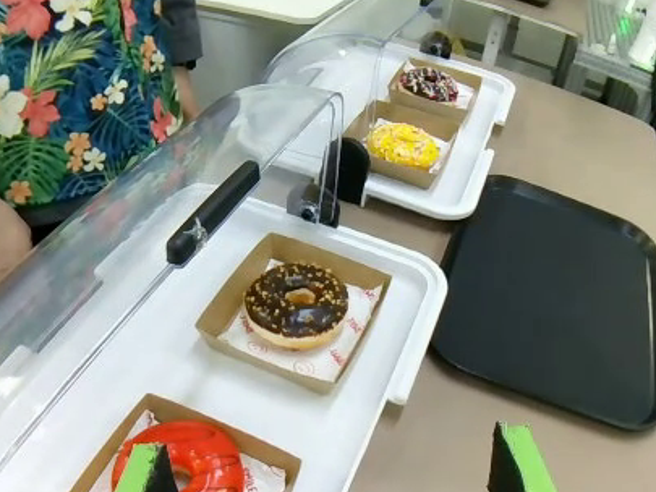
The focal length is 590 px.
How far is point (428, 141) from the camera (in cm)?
74.1
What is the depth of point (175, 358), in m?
0.495
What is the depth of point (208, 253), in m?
0.593
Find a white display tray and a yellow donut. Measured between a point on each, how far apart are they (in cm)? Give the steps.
White display tray: pixel (452, 198), depth ≈ 69.7 cm
Yellow donut: pixel (399, 143), depth ≈ 72.6 cm
Difference in the image plane ≈ 9.5 cm
Depth difference = 72.6 − 69.7 = 2.9 cm
Total distance = √(difference in the image plane² + depth difference²) = √(9.5² + 2.9²) = 9.9 cm
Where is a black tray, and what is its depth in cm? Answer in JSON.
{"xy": [553, 308], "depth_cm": 58.2}
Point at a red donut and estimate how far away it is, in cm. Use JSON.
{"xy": [200, 450], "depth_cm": 39.2}
